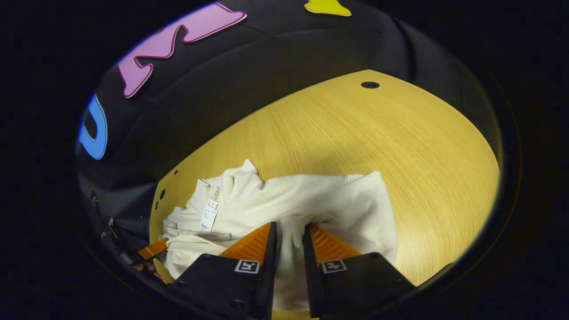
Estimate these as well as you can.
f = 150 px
Looking at this photo, what's the depth of the spot at (374, 188)?
14.2 cm

Looking at this photo, what's the depth of the spot at (207, 132)?
42.3 cm

Looking at this photo, what's the depth of the spot at (388, 194)?
14.3 cm

Looking at this photo, what's the depth of the spot at (302, 223)?
12.6 cm

Looking at this photo, what's the depth of the spot at (179, 212)?
27.0 cm

